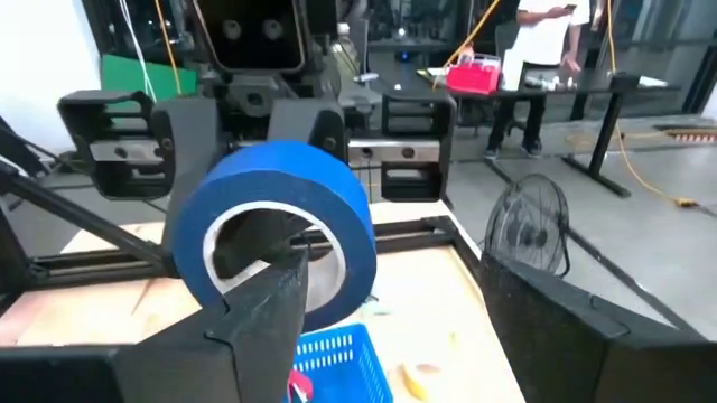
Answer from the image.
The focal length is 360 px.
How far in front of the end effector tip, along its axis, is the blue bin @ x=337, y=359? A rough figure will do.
26 centimeters
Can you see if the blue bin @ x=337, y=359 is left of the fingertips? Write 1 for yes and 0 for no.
1
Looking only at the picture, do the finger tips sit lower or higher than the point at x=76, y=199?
lower
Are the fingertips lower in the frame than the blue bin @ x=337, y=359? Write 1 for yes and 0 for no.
0
